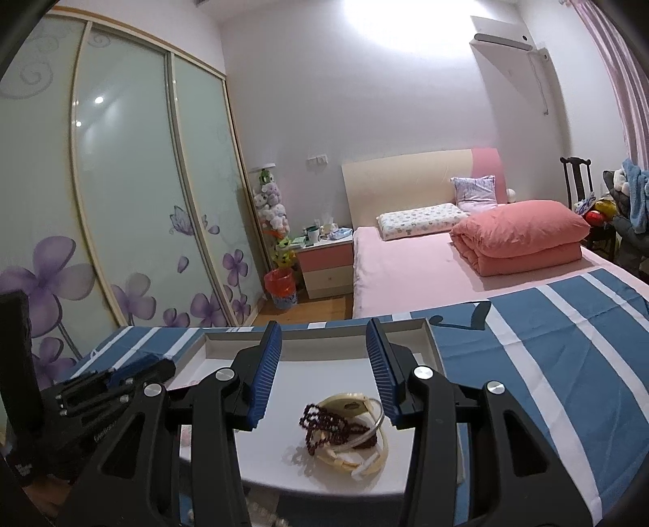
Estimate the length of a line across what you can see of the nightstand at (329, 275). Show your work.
Actual size ≈ 46.1 cm
Edge pixels: (323, 239), (333, 295)
Size in pixels = sqrt((333 - 323)^2 + (295 - 239)^2) = 57 px
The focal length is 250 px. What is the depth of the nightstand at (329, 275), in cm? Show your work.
Distance from the camera = focal length * actual size / size in pixels = 250 * 46.1 / 57 = 202.2 cm
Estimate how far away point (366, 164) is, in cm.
192.8
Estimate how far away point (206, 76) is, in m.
1.51
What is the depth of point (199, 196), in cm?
146.9
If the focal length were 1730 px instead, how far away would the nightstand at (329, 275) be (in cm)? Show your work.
Distance from the camera = focal length * actual size / size in pixels = 1730 * 46.1 / 57 = 1399.2 cm
